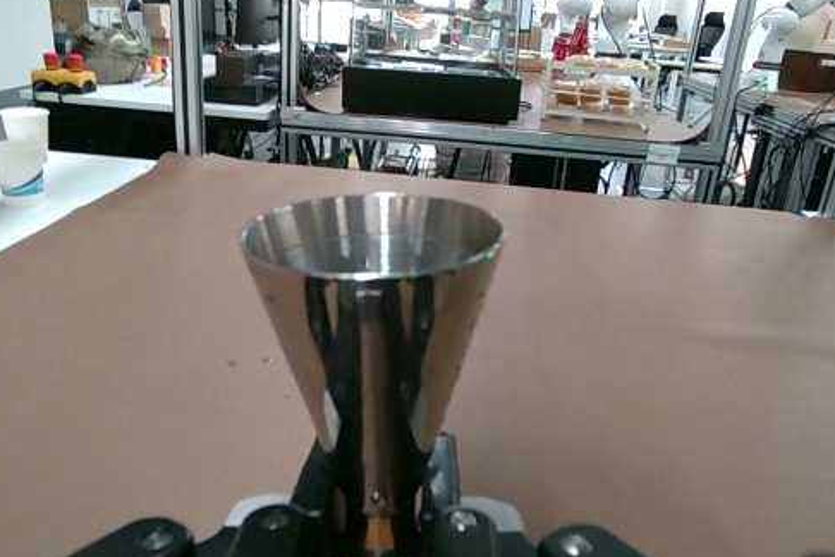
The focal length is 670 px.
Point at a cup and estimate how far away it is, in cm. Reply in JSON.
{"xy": [18, 159], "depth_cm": 92.1}
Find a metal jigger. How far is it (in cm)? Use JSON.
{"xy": [373, 282], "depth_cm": 10.3}
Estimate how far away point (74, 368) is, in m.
0.550
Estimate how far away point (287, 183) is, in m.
1.112
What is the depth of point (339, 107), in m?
1.830
